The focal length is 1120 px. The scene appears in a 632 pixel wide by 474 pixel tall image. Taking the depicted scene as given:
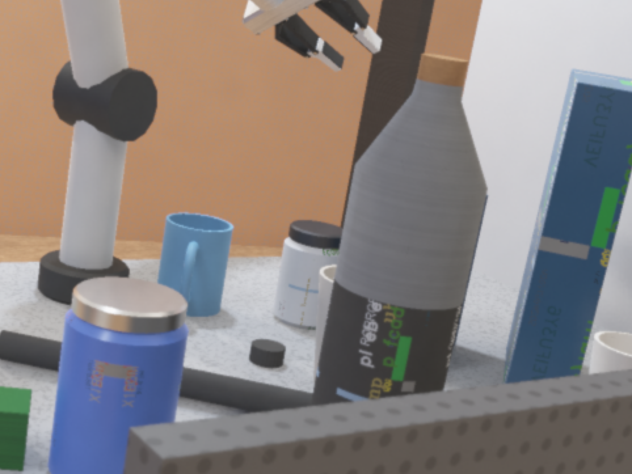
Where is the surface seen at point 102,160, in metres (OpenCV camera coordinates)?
(-0.204, -0.074, 1.058)

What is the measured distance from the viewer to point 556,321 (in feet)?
3.234

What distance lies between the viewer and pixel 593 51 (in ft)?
4.404

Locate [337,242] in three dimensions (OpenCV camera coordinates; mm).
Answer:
(21, 6, 1114)

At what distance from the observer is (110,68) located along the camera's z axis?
1.029 m

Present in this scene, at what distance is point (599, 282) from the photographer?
38.27 inches

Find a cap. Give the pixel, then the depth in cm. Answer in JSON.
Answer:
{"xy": [266, 354], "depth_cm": 100.3}

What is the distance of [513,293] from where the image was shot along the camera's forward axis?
141.0 cm

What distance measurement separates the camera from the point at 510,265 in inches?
56.90

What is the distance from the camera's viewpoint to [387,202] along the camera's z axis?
70.9 cm

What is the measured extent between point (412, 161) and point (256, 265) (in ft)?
2.123

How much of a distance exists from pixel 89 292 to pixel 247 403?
0.226 m

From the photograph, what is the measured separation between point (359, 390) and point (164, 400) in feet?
0.422

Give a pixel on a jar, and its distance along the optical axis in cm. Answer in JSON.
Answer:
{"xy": [303, 270], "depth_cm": 111.2}

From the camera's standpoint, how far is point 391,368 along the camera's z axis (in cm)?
72.9
